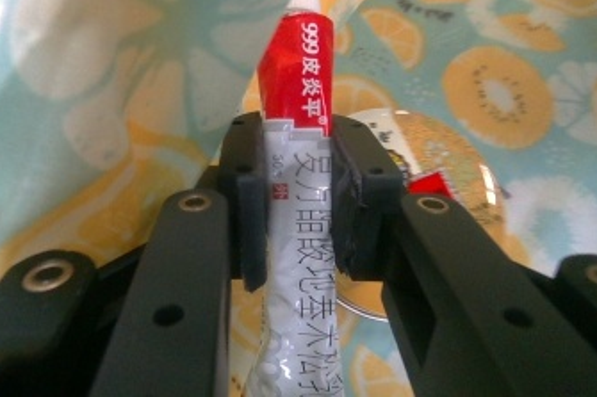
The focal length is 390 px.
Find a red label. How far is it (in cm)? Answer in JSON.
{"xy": [294, 70], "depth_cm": 8.8}
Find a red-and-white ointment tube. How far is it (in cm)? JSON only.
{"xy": [296, 365], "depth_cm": 8.6}
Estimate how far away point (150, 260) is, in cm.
6.3
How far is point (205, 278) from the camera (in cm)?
6.0
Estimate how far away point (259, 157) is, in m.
0.090
